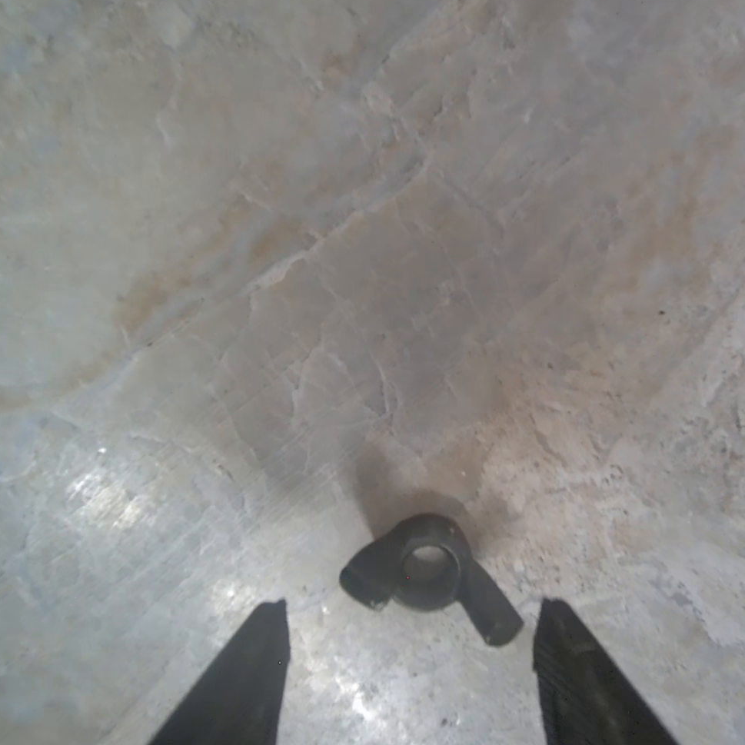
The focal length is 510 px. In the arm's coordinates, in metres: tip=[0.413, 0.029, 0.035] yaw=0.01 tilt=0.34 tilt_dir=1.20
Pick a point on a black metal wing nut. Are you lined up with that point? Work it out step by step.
Black metal wing nut: at (427, 568)
Going straight down, the gripper lands at: (396, 557)
Offset right in the picture ≈ 0.007 m
Offset up in the picture ≈ -0.005 m
Picture right, in the arm's axes = (cos(yaw), sin(yaw)) = (cos(0.01), sin(0.01)) = (1.000, 0.010)
Picture up, in the arm's axes = (-sin(yaw), cos(yaw)) = (-0.010, 1.000)
Move = offset right × picture right + offset up × picture up = 0.007 × (1.000, 0.010) + (-0.005) × (-0.010, 1.000) = (0.007, -0.005) m
Target = tip + move = (0.413, 0.029) + (0.007, -0.005) = (0.420, 0.024) m
Distance to move = √(0.007² + (-0.005)²) = 0.009 m
Lined up (within 0.02 m)? 0.009 < 0.02, so yes
